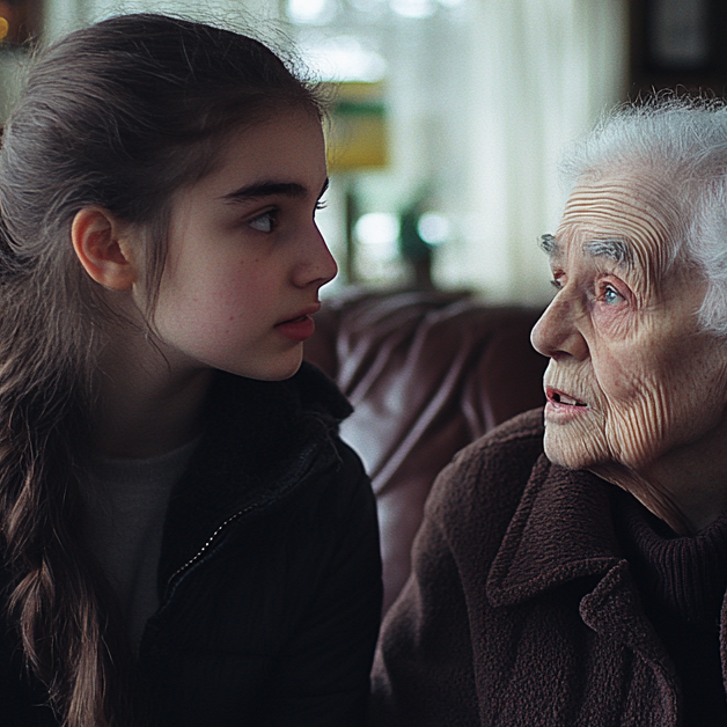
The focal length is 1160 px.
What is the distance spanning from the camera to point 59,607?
1.09 metres

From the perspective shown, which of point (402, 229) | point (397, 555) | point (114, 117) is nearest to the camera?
point (114, 117)

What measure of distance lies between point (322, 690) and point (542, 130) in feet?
14.4

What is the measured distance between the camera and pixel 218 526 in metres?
1.15

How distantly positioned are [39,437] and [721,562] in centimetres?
68

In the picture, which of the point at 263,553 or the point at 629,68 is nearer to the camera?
the point at 263,553

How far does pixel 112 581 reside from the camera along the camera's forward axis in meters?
1.19

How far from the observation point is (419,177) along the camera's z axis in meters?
5.31

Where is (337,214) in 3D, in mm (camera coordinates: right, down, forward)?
(-118, -674, 5273)

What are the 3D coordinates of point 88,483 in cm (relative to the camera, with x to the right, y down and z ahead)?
(-28, 12, 119)

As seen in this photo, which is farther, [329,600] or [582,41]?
[582,41]

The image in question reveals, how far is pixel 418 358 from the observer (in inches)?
64.6

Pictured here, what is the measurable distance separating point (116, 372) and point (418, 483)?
505mm

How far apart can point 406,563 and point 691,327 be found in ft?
1.72

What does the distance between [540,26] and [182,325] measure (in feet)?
14.7

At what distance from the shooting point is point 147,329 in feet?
3.70

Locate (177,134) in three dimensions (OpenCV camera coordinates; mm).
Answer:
(-171, -210, 1075)

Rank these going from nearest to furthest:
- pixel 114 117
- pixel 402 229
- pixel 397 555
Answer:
pixel 114 117 < pixel 397 555 < pixel 402 229

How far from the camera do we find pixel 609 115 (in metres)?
1.31

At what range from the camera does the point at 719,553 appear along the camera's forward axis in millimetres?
1133

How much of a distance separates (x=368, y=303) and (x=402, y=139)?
3612 millimetres

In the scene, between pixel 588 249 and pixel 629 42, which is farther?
pixel 629 42

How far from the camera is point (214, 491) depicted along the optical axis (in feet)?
3.85
